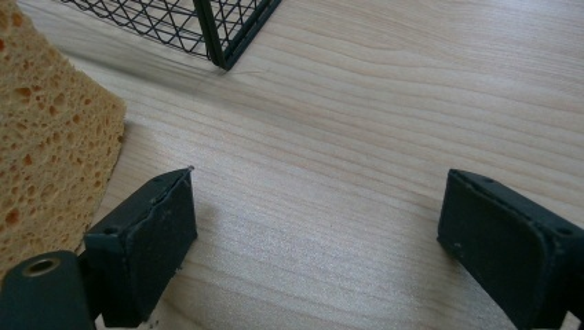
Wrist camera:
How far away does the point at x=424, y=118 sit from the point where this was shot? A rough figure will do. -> 12cm
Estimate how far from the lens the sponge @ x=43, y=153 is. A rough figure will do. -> 8cm
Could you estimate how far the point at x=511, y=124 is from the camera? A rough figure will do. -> 12cm
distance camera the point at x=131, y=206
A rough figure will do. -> 7cm
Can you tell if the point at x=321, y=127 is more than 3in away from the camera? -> Yes
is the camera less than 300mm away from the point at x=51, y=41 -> Yes
